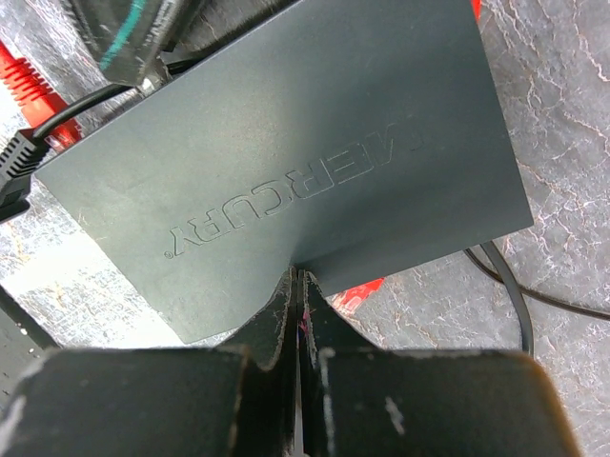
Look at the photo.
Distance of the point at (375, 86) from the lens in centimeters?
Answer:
11.4 centimeters
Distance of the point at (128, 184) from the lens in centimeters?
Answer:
13.9 centimeters
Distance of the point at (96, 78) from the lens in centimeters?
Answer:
15.1 centimeters
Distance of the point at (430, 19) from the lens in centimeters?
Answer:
10.4 centimeters
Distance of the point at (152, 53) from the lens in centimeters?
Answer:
10.5 centimeters
